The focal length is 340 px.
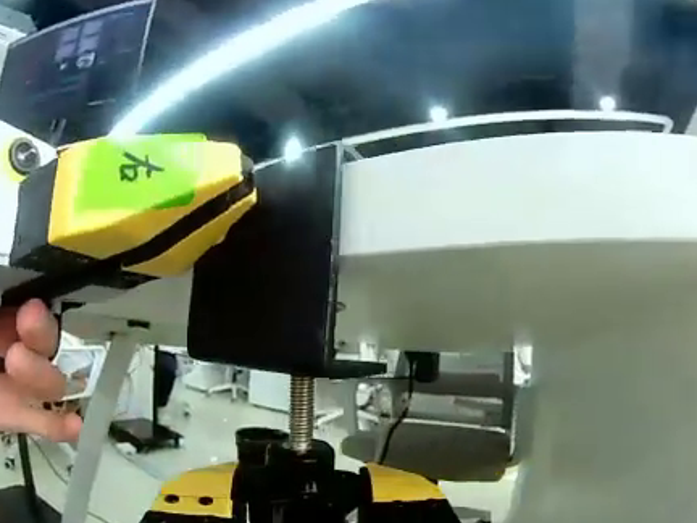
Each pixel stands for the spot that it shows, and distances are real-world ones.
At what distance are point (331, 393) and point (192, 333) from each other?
8.952 feet

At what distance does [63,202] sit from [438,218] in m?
0.084

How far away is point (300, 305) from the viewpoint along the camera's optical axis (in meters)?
0.074

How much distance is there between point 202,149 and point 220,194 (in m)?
0.012

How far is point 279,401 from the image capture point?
268.1 centimetres

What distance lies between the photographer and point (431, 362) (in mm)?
599

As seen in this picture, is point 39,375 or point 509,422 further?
point 509,422

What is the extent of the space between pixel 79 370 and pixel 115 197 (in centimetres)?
159.0

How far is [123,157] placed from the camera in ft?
0.210

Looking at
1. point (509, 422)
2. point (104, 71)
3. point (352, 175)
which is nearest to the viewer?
point (352, 175)

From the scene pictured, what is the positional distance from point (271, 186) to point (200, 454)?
198.9cm

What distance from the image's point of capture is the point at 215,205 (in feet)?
0.253

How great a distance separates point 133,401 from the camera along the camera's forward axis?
1.671m

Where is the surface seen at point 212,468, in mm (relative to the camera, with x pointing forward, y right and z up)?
(81, -39, -61)

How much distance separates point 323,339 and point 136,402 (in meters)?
2.234

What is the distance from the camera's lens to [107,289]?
3.88 inches

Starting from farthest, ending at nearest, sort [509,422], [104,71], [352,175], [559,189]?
[509,422] > [104,71] > [352,175] > [559,189]

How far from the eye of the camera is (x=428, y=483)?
3.16 inches

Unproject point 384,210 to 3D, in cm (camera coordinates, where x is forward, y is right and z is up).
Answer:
(7.5, 0.8, 1.1)

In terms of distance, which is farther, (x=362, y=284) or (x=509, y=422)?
(x=509, y=422)

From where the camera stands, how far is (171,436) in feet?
5.184

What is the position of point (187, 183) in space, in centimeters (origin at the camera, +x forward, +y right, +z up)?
(6.8, -3.5, 1.8)

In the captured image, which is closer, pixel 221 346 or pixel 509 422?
pixel 221 346
